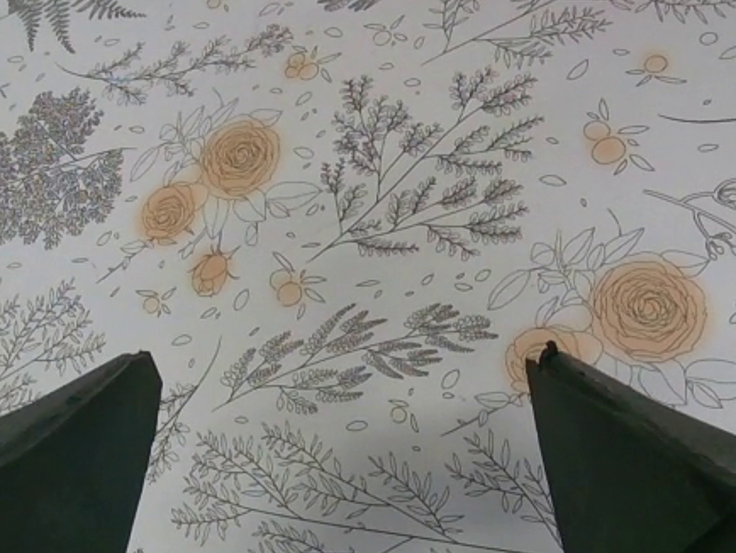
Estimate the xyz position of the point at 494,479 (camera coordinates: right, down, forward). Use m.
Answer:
(0.044, 0.071, 0.230)

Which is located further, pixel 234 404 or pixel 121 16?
pixel 121 16

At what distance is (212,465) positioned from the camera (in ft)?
0.835

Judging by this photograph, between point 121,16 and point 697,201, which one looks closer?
point 697,201

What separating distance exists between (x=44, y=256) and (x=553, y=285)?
9.00 inches

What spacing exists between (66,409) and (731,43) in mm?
272

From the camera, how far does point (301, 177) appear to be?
288 mm

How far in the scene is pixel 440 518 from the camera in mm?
230

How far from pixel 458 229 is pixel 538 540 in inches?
4.59

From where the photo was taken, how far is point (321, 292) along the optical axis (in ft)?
0.878

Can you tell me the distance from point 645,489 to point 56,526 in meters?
0.085

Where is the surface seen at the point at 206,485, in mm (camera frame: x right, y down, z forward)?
(-63, 81, 253)

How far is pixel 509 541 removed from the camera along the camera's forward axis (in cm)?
22.2

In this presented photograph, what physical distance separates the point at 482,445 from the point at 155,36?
0.838ft

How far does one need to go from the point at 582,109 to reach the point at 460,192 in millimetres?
59

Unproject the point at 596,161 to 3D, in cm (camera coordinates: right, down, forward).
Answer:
(8.8, -4.4, 25.9)

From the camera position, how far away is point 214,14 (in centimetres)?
33.0

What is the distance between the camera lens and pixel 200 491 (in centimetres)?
25.2

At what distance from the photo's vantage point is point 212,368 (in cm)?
26.8

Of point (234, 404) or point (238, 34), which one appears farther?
point (238, 34)

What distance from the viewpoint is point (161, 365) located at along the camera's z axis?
274mm
